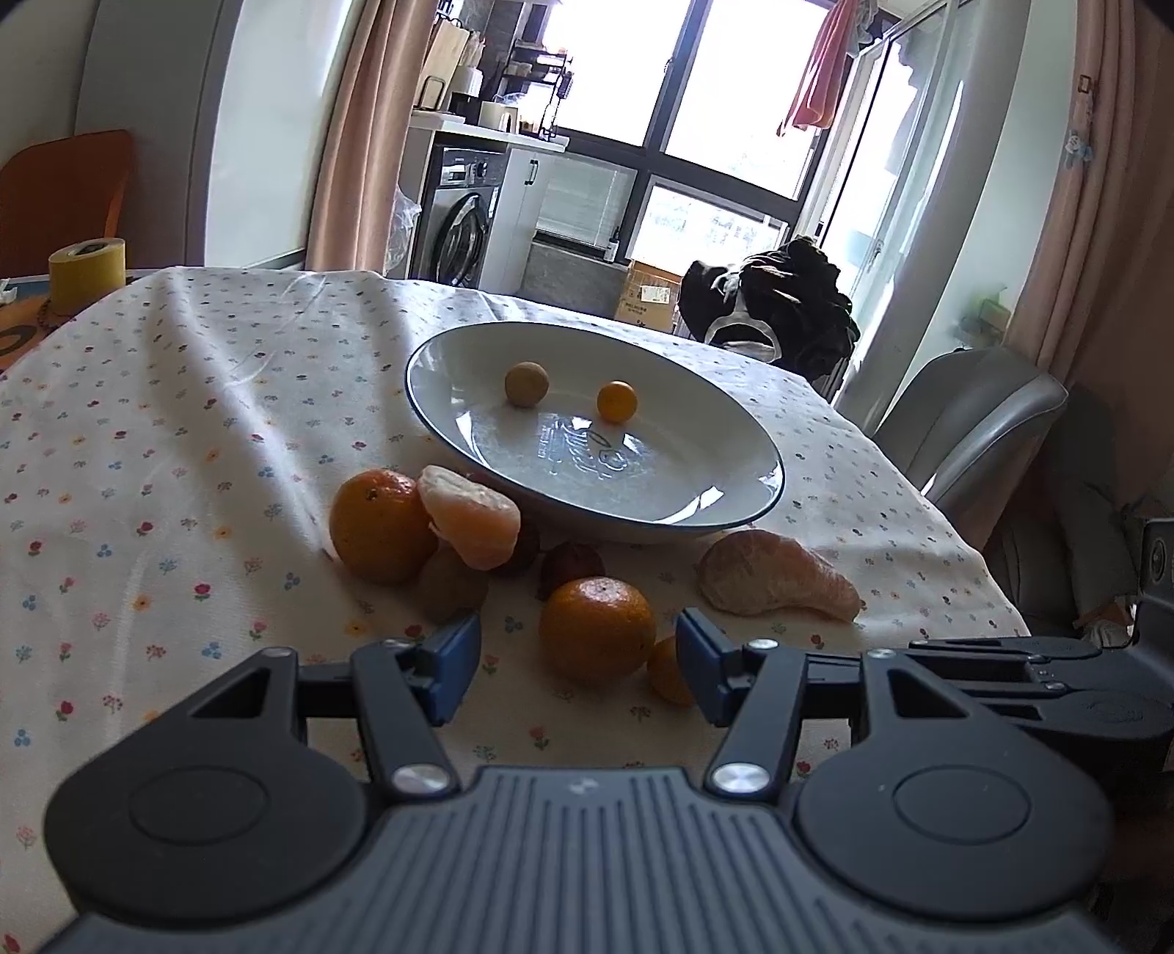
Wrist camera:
<question>If the picture were mirrored top-to-bottom, would the brown fruit seen at (452, 584) then sit nearer the top edge than the longan?</question>
<answer>yes</answer>
<question>If two balls were rolled at equal speed straight from the camera, one to the longan and one to the brown fruit seen at (452, 584), which object would be hit first, the longan or the brown fruit seen at (452, 584)?</question>
<answer>the brown fruit</answer>
<question>After mirroring the image top-to-bottom, which would appear higher, the longan or the mandarin seen at (596, 630)?</question>
<answer>the mandarin</answer>
